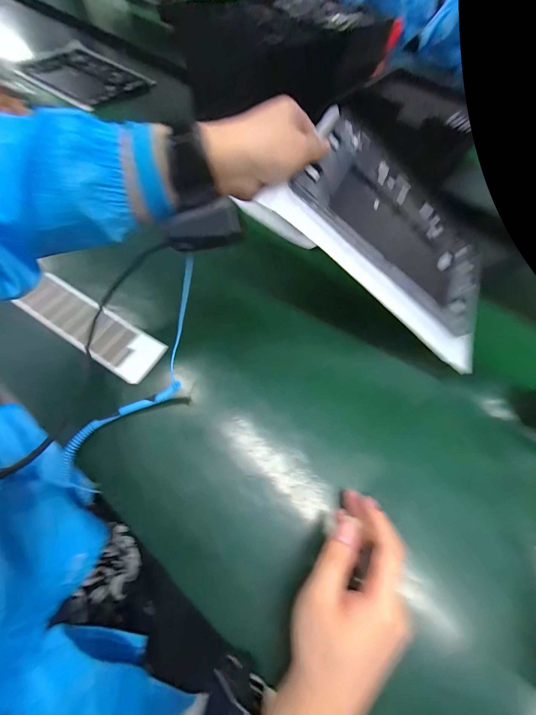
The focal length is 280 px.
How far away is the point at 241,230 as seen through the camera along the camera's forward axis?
241 mm

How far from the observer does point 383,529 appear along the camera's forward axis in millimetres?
219

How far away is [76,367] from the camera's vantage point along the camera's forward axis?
13.41 inches

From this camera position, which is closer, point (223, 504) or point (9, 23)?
point (223, 504)

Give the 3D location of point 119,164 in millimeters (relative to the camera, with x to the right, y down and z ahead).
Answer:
(-117, -151, 219)

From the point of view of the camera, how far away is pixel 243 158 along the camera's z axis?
220mm

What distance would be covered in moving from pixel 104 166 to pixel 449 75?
3.861ft

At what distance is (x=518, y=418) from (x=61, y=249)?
518mm

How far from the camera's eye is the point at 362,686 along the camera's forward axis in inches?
7.58

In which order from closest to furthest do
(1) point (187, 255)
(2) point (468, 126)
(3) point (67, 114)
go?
(3) point (67, 114) < (1) point (187, 255) < (2) point (468, 126)

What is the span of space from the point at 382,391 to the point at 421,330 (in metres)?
0.116

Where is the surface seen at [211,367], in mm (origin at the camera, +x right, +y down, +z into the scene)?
(-79, 14, 395)

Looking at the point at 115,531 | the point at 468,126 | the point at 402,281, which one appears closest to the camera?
the point at 402,281

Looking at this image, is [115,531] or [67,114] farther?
[115,531]

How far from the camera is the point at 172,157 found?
0.220 metres

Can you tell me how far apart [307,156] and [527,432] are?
379 millimetres

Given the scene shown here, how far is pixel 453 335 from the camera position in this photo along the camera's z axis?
311 millimetres

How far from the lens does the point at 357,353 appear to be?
0.396 metres

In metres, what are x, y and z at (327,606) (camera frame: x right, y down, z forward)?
(0.043, 0.180, 0.202)

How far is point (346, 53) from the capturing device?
623 mm

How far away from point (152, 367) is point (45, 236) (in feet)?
0.521

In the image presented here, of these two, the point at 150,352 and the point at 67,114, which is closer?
the point at 67,114
